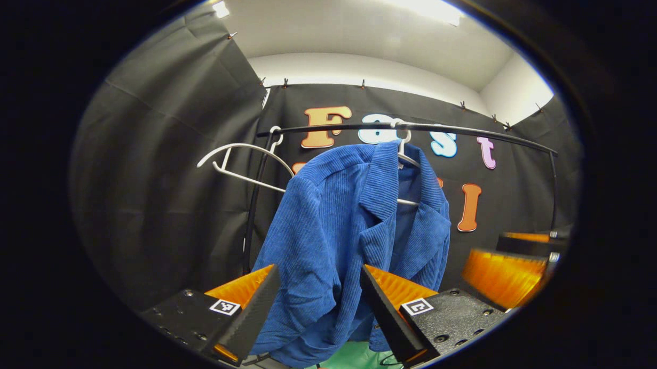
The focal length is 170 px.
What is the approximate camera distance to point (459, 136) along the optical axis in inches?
31.77

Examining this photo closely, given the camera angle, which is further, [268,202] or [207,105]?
[268,202]

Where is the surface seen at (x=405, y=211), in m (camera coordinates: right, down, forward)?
(0.156, 0.062, 0.316)

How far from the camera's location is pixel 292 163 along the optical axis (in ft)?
2.82

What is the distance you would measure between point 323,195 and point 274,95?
1.11 meters

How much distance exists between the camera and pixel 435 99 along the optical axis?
90.4cm

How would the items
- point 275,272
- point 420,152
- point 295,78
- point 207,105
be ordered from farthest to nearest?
point 295,78, point 207,105, point 420,152, point 275,272

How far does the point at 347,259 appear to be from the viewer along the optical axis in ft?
0.74

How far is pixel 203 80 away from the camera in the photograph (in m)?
0.43

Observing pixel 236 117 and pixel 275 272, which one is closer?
pixel 275 272

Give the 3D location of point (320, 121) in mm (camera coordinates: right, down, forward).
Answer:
(-43, -399, 897)

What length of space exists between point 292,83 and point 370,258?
4.359 ft

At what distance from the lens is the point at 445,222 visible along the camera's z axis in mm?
262

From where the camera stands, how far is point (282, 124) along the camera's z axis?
92.8 centimetres

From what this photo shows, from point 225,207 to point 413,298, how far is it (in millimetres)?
841

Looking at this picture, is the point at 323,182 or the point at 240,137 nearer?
the point at 323,182

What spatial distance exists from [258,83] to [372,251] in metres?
1.22

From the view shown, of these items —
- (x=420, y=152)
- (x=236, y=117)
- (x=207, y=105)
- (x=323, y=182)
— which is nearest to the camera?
(x=323, y=182)

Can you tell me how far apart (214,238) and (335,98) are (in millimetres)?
1101

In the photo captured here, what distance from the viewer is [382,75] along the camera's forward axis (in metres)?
1.09

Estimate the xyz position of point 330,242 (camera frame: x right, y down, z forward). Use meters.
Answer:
(0.003, 0.094, 0.229)

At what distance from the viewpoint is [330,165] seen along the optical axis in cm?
24.2

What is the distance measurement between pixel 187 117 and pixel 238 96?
398 mm
